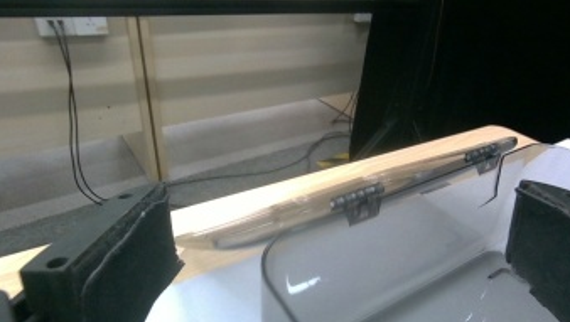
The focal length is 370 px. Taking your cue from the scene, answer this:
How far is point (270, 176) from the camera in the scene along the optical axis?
5.128 ft

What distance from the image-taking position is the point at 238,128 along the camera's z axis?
6.303 ft

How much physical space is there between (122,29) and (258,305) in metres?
1.14

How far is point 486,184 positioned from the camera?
23.0 centimetres

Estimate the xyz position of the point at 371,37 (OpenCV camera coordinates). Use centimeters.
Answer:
(29.2, -41.3, 122.7)

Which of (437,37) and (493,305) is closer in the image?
(493,305)

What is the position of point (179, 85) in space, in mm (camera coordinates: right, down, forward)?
(-376, -271, 1335)

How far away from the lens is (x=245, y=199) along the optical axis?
36.2 centimetres

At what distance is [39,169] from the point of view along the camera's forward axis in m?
1.51

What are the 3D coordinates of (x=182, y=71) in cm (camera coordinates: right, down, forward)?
(-35.9, -31.5, 131.7)

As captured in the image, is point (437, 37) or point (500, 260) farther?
point (437, 37)

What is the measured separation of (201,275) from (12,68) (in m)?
1.10

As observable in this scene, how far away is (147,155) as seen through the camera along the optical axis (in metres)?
1.42

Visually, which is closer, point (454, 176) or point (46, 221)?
point (454, 176)

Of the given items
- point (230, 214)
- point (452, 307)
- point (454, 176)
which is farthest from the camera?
point (230, 214)

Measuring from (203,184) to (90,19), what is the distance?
690mm

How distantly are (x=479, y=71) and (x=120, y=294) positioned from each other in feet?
4.53

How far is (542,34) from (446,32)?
0.30 meters

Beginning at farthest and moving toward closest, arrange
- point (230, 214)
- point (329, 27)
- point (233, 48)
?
point (329, 27) → point (233, 48) → point (230, 214)

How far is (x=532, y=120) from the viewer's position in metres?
1.09

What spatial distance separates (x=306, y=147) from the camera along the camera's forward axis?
1804 mm

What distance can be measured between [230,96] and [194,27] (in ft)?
0.97

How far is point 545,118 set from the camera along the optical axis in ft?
3.46
